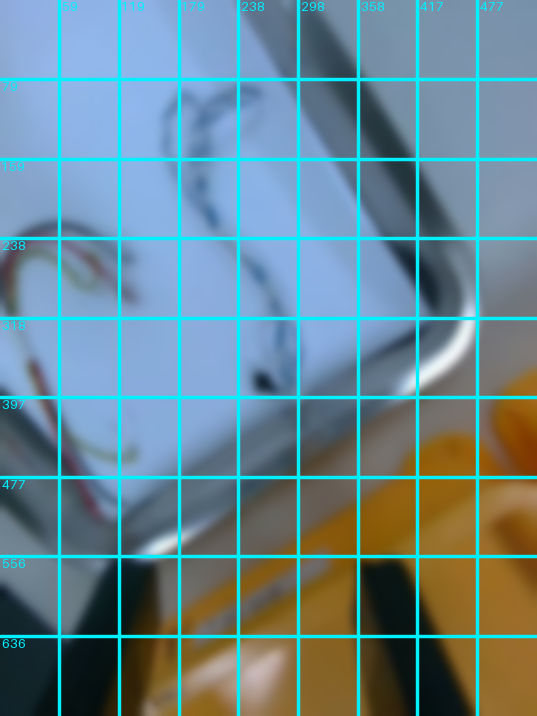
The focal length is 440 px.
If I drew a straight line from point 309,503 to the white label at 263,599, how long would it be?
2.3 inches
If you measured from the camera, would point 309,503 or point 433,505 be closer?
Point 433,505
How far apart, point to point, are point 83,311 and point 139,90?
4.3 inches
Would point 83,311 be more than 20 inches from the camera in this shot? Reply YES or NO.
NO
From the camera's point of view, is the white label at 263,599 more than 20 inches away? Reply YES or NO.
NO
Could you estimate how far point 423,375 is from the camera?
8.0 inches
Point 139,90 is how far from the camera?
7.9 inches
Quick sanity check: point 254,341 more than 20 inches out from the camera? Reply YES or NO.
NO
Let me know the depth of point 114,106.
7.9 inches
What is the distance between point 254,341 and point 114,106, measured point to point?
5.1 inches
